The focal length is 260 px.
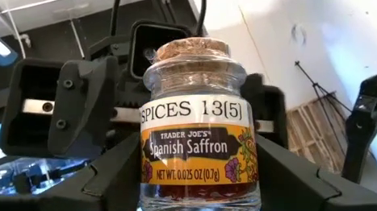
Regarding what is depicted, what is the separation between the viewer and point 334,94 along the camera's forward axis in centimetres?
352.7

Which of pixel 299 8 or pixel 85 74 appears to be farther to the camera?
pixel 299 8

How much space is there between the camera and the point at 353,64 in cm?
330.1

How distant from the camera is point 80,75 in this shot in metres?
0.154

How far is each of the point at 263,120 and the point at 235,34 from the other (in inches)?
138.92

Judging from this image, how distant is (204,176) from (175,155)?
1.1 cm

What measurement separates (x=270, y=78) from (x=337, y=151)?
1.303 meters

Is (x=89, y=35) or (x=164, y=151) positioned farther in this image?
(x=89, y=35)

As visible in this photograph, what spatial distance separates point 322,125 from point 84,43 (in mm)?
3425

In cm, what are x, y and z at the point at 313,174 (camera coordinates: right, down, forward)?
(3.3, 1.9, 7.3)

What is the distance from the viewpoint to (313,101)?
11.890 ft

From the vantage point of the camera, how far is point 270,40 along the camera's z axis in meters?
3.628

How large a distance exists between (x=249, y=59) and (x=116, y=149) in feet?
11.830

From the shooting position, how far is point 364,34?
3162 mm

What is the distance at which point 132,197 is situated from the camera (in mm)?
79

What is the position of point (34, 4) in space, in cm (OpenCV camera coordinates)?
(-188.1, -123.6, 300.8)

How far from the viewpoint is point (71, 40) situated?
3466mm

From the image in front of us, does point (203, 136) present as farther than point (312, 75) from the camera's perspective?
No

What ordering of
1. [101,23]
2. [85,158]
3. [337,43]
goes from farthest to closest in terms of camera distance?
[101,23]
[337,43]
[85,158]

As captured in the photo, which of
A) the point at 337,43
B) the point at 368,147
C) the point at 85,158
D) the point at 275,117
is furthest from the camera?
the point at 337,43

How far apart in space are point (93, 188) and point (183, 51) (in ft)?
0.183

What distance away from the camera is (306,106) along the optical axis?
3610 millimetres

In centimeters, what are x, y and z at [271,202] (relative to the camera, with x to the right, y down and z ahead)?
(2.5, 3.0, 8.2)
